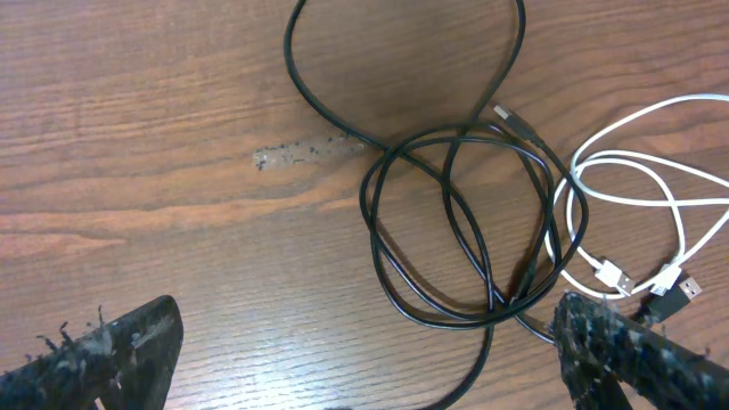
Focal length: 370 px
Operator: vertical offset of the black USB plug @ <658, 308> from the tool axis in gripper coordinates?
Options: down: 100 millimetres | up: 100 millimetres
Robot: down: 100 millimetres
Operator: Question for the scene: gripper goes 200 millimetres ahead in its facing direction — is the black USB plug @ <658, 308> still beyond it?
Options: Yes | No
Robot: No
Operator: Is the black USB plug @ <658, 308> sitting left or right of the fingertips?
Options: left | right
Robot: right
